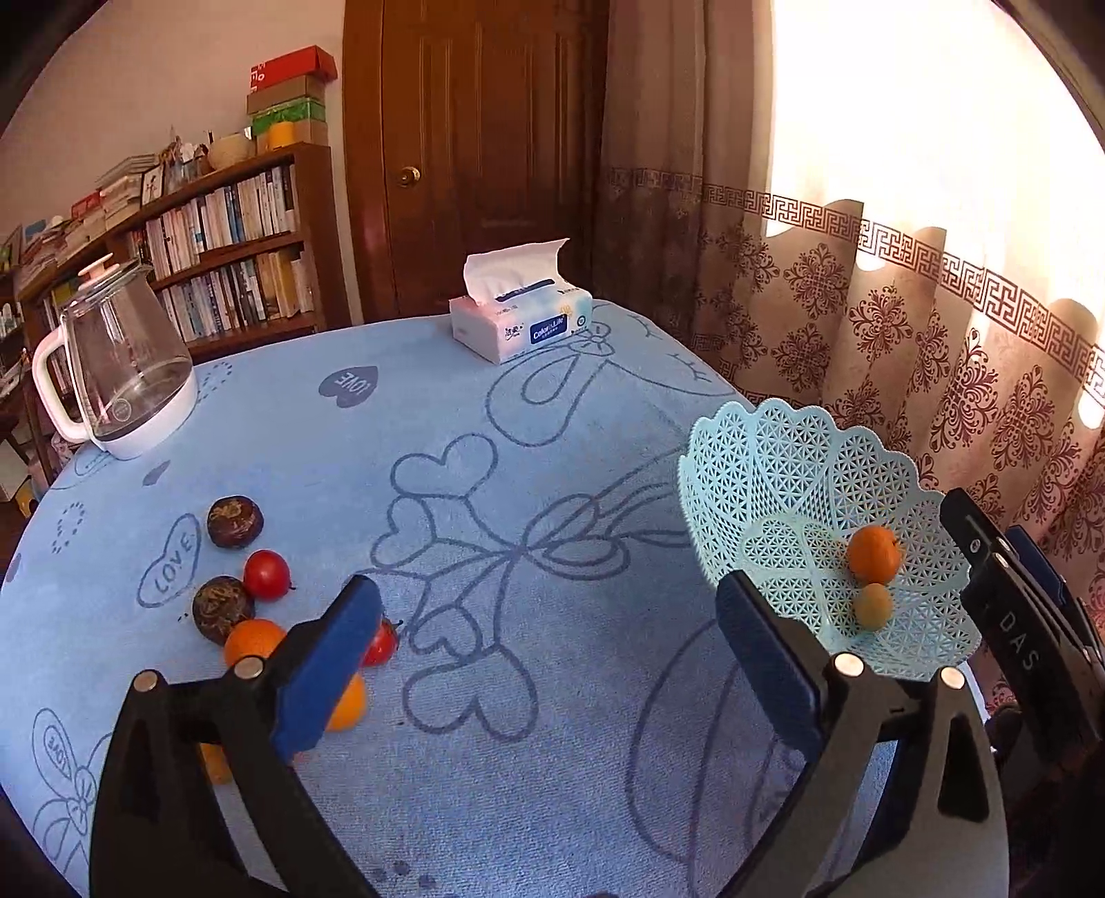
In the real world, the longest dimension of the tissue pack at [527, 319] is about 0.151 metres.
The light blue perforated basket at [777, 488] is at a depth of 0.263 metres.
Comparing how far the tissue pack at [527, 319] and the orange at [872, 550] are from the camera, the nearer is the orange.
